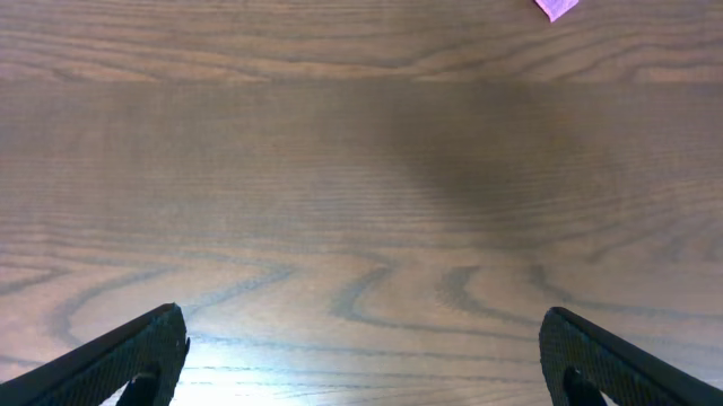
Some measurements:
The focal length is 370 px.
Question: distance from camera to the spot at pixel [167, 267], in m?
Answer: approx. 0.31 metres

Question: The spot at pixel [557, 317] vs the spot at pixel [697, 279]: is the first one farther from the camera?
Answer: no

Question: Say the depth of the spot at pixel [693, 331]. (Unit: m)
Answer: approx. 0.32 metres

